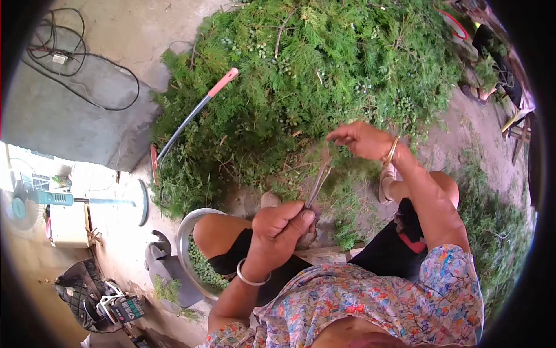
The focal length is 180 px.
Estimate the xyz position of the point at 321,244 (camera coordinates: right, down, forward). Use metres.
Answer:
(0.217, 0.331, 0.690)

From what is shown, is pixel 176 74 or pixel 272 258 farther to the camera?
pixel 176 74

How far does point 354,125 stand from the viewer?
29.5 cm

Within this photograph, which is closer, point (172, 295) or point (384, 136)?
point (384, 136)

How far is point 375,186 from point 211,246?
646mm

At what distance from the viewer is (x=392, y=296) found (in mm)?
175

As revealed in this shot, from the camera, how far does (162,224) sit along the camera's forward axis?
40.07 inches

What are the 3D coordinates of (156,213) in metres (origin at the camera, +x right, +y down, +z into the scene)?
(-0.814, 0.329, 1.057)

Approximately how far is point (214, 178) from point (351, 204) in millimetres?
662

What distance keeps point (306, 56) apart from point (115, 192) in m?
2.101

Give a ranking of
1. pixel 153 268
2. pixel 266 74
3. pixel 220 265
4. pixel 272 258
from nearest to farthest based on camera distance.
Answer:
pixel 272 258
pixel 220 265
pixel 266 74
pixel 153 268

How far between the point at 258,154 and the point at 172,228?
755mm

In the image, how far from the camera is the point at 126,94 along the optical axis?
2.290 ft

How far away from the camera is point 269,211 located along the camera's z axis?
208 mm

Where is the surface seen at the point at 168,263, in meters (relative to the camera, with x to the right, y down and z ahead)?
(-0.527, 0.497, 0.711)

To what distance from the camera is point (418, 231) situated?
0.775 ft

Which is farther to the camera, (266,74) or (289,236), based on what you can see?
(266,74)

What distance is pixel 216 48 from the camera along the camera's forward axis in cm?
56.9

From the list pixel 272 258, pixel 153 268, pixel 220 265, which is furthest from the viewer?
pixel 153 268

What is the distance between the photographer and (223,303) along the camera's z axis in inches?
9.67

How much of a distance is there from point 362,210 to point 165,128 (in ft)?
3.385

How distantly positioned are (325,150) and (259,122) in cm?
30.6

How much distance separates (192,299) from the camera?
631mm
